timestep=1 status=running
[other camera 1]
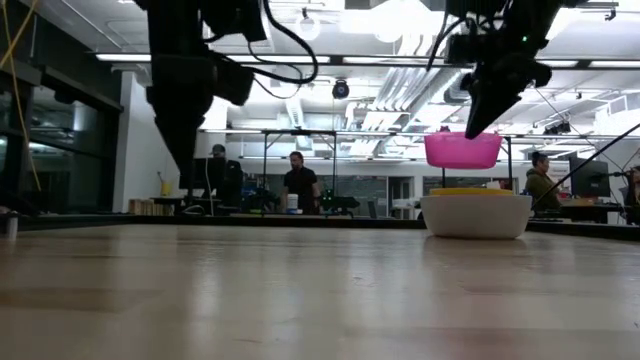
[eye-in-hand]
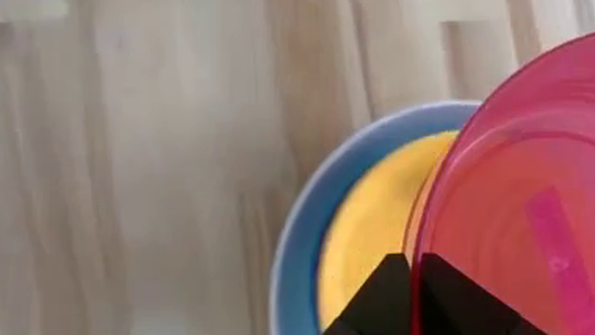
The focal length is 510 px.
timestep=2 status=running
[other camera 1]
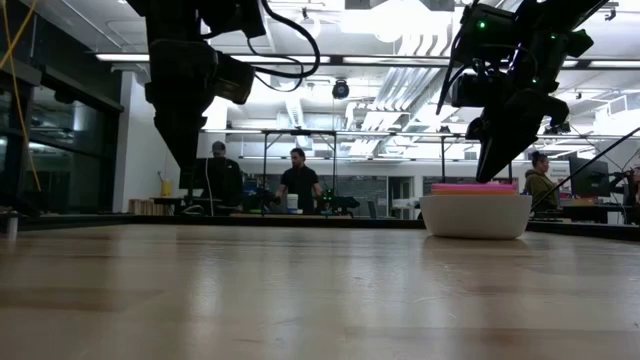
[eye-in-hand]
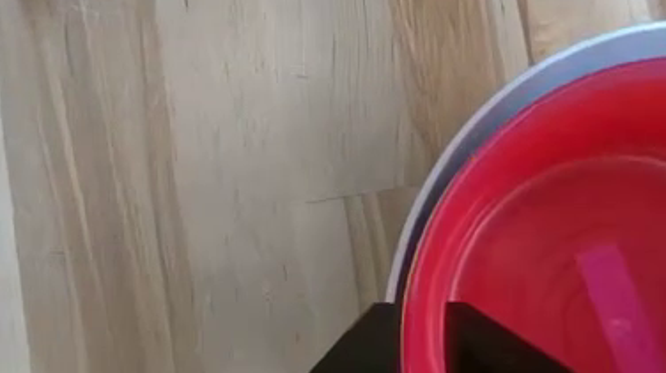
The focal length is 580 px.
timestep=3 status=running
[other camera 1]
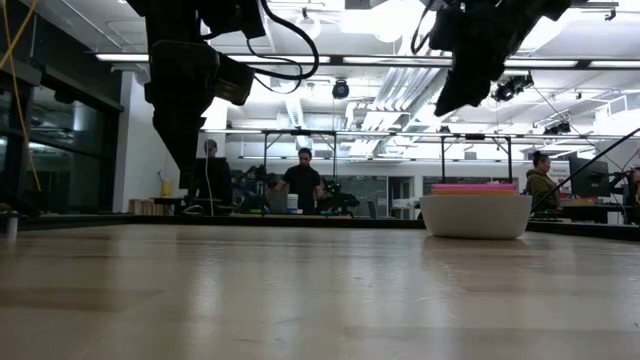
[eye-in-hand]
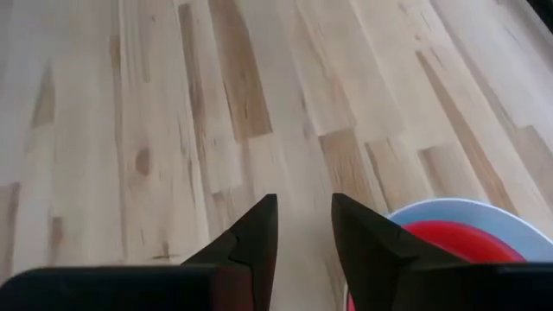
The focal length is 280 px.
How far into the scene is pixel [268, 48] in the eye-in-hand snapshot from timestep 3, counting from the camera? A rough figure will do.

Approx. 35 cm.

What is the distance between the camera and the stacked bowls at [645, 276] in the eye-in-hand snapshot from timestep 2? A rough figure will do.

Approx. 15 cm.

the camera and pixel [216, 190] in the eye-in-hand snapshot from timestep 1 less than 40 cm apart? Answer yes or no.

Yes.

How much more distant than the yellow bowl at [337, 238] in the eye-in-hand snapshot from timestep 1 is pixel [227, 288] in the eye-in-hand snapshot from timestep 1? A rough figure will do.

Approx. 5 cm.

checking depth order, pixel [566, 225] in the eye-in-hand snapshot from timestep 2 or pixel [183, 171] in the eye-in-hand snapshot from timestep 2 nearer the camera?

Pixel [566, 225] in the eye-in-hand snapshot from timestep 2.

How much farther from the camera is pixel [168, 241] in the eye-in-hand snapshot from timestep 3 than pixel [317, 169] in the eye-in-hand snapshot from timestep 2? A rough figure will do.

9 cm.

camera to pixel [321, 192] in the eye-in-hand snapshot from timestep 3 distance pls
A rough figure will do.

Approx. 29 cm.

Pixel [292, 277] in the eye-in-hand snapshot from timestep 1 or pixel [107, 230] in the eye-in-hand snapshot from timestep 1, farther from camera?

Pixel [107, 230] in the eye-in-hand snapshot from timestep 1.

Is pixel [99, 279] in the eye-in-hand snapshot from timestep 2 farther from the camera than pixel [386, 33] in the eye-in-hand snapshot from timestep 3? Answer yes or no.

No.

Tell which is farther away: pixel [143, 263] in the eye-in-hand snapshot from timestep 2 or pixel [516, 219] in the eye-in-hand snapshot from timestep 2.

Pixel [143, 263] in the eye-in-hand snapshot from timestep 2.

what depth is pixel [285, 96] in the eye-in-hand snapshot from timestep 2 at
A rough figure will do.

Approx. 20 cm.

